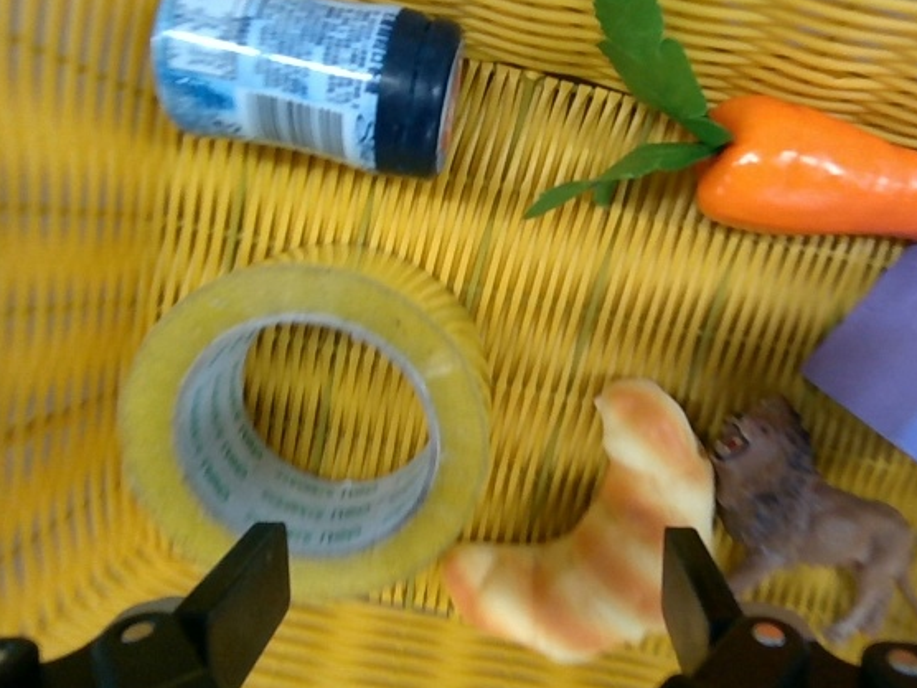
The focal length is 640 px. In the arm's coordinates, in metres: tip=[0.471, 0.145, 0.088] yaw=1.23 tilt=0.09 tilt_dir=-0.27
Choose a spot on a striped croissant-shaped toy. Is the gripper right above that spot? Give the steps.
Striped croissant-shaped toy: pixel (576, 596)
Going straight down, the gripper lands at: (487, 477)
Gap right in the picture ≈ 0.030 m
Gap up in the picture ≈ -0.055 m
Picture right, in the arm's axes = (cos(yaw), sin(yaw)) = (cos(1.23), sin(1.23)) = (0.334, 0.942)
Picture up, in the arm's axes = (-sin(yaw), cos(yaw)) = (-0.942, 0.334)
Move = gap right × picture right + gap up × picture up = 0.030 × (0.334, 0.942) + (-0.055) × (-0.942, 0.334) = (0.062, 0.010) m
New position = tip + move = (0.471, 0.145) + (0.062, 0.010) = (0.533, 0.155) m
Length of the move = √(0.062² + 0.010²) = 0.063 m
Lined up (within 0.02 m)? 0.063 ≥ 0.02, so no
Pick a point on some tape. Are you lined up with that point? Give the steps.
Tape: pixel (206, 472)
Going straight down, the gripper lands at: (487, 477)
Gap right in the picture ≈ -0.092 m
Gap up in the picture ≈ -0.002 m
Picture right, in the arm's axes = (cos(yaw), sin(yaw)) = (cos(1.23), sin(1.23)) = (0.334, 0.942)
Picture up, in the arm's axes = (-sin(yaw), cos(yaw)) = (-0.942, 0.334)
Move = gap right × picture right + gap up × picture up = -0.092 × (0.334, 0.942) + (-0.002) × (-0.942, 0.334) = (-0.029, -0.087) m
New position = tip + move = (0.471, 0.145) + (-0.029, -0.087) = (0.442, 0.058) m
Length of the move = √((-0.029)² + (-0.087)²) = 0.092 m
Lined up (within 0.02 m)? 0.092 ≥ 0.02, so no
